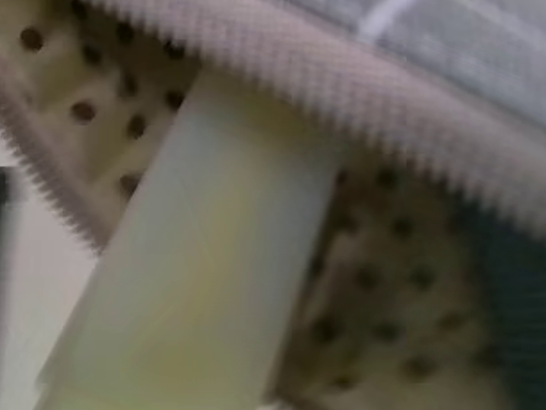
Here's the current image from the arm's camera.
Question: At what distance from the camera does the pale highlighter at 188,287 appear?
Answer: 80 millimeters

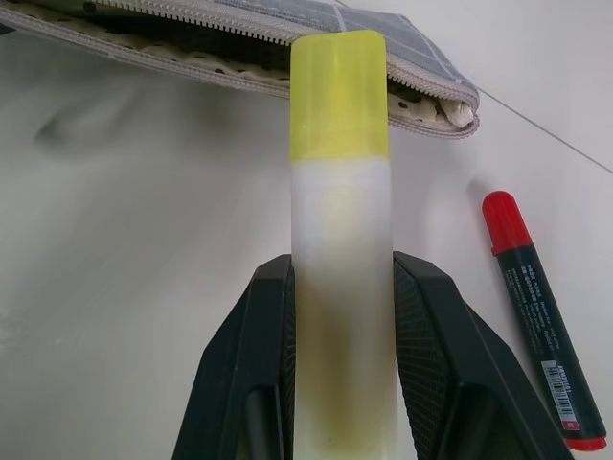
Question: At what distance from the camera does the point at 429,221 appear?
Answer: 203 millimeters

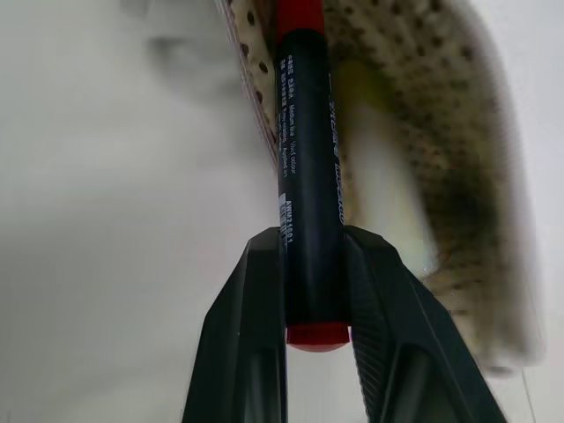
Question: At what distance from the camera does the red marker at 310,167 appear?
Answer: 100 millimeters

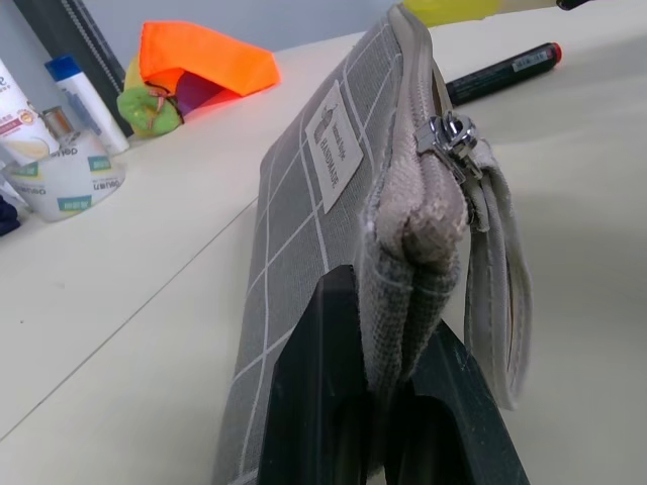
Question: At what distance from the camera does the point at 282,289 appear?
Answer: 151 millimeters

